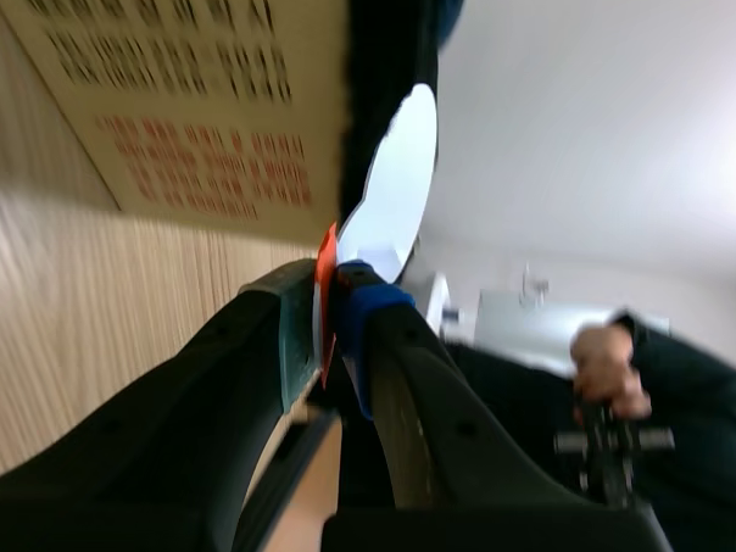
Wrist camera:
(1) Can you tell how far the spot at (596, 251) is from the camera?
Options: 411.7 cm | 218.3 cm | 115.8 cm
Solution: 218.3 cm
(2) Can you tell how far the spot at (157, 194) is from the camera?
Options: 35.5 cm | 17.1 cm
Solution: 17.1 cm
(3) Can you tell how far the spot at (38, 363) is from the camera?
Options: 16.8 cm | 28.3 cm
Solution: 16.8 cm
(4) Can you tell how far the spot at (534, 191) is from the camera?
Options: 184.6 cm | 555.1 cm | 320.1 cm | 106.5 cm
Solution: 184.6 cm
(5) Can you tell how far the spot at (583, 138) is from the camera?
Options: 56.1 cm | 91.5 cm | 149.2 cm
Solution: 149.2 cm
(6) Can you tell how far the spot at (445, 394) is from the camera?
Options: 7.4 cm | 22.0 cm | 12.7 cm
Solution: 7.4 cm
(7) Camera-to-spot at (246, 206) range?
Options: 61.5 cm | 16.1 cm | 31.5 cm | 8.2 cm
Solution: 16.1 cm
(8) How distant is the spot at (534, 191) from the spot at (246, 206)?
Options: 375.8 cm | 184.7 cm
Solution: 184.7 cm
